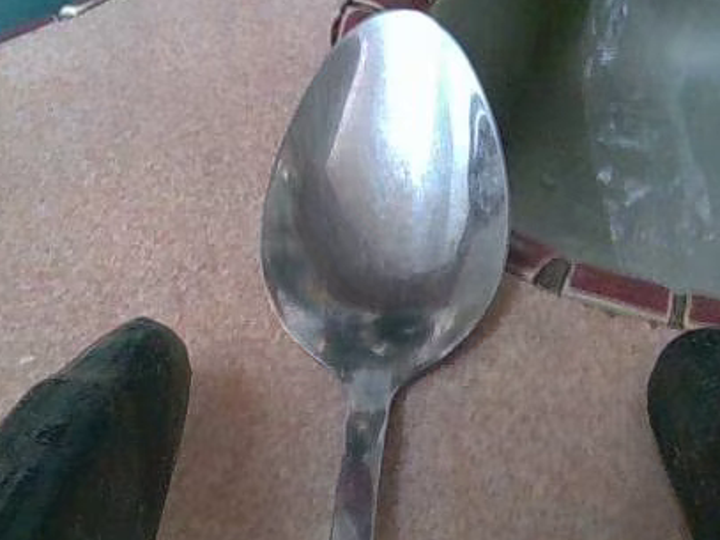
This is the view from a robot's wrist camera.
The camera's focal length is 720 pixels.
**Question:** So how far away from us is the surface at (430,84) in this picture?
**Answer:** approx. 11.0 cm

**Question:** So how far away from us is the surface at (282,516) in this picture?
**Answer:** approx. 9.6 cm

**Question:** So how far away from us is the surface at (382,468) in this picture?
**Answer:** approx. 10.0 cm

**Question:** So how far away from us is the surface at (342,114) in this picture?
**Answer:** approx. 11.3 cm

**Question:** So how far away from us is the surface at (416,163) in this picture?
**Answer:** approx. 10.9 cm

**Question:** So how far away from us is the surface at (177,363) in this picture?
**Answer:** approx. 9.4 cm

**Question:** Looking at this photo, what's the depth of the surface at (220,535)?
**Answer:** approx. 9.5 cm

